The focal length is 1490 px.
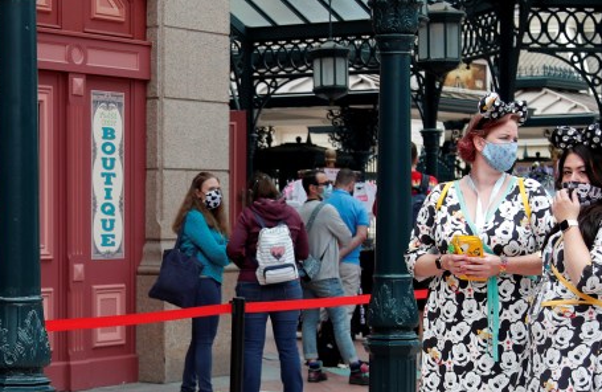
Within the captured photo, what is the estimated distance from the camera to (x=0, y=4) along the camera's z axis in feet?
17.1

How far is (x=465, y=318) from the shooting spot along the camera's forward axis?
5878mm

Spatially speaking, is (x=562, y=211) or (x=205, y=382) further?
(x=205, y=382)

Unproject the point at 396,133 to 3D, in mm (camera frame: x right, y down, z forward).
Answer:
(468, -309, 7434)

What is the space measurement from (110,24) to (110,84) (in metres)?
0.46

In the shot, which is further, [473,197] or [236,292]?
[236,292]

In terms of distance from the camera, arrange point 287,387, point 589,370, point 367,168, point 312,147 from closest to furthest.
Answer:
point 589,370 < point 287,387 < point 312,147 < point 367,168

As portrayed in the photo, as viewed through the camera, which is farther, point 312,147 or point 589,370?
point 312,147

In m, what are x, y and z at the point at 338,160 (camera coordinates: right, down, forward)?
(0.52, -0.49, 21.11)

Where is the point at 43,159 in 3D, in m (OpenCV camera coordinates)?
(-1.91, -0.27, 11.00)

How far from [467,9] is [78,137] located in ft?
24.2

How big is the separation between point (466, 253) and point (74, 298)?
595cm

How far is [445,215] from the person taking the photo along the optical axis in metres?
5.91

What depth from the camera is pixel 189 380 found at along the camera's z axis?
1043cm

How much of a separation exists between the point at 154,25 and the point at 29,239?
679cm

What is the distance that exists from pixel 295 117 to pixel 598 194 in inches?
677

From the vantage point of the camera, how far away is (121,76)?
11609 millimetres

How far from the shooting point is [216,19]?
12.3 metres

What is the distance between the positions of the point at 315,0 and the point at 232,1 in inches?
42.6

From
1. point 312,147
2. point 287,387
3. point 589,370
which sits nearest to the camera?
point 589,370

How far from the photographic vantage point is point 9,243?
5177mm

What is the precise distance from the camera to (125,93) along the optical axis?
1174 cm

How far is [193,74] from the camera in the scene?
12.1 meters
